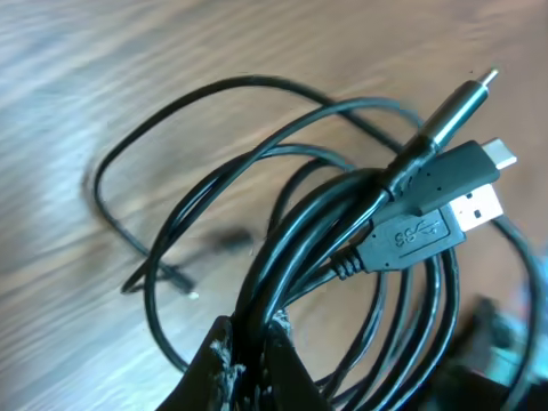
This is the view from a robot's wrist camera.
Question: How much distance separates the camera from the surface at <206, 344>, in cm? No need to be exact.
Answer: About 8 centimetres.

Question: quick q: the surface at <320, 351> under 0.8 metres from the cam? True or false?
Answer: true

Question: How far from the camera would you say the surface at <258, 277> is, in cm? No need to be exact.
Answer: About 9 centimetres.

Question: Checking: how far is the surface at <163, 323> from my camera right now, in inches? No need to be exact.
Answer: Looks like 11 inches.

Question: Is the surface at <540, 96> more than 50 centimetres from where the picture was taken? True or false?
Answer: true

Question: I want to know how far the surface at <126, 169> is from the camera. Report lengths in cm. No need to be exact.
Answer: Its depth is about 26 centimetres.

